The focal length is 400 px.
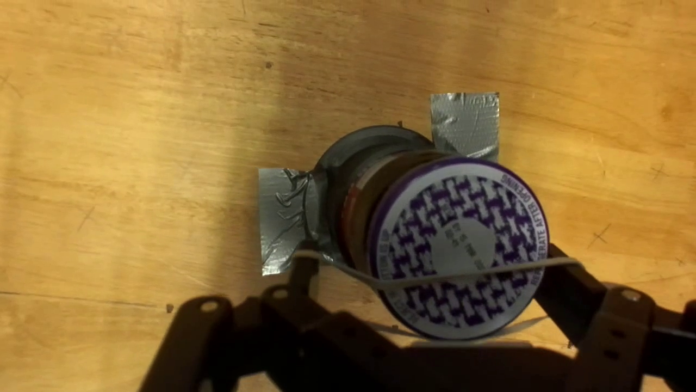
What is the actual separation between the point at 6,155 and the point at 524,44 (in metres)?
0.337

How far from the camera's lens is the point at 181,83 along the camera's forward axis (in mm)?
248

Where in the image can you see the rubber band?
(434,280)

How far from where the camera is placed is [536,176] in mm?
287

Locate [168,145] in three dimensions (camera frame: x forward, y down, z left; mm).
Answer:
(251, -33, 114)

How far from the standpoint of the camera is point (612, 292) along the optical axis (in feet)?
0.387

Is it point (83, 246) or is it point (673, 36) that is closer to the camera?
point (83, 246)

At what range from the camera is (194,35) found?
0.245 metres

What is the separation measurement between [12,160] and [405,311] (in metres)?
0.252

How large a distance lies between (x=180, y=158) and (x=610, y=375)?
0.799 ft

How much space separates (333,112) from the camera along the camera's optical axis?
0.262 m

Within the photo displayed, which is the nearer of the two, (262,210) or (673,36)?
(262,210)

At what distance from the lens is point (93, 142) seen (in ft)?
0.803

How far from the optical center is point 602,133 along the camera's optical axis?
29.0 centimetres

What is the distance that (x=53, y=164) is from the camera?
9.57 inches

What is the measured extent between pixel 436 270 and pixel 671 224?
0.895 ft

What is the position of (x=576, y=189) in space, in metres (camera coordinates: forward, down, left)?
(0.293, -0.006, -0.166)

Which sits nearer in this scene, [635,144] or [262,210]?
[262,210]
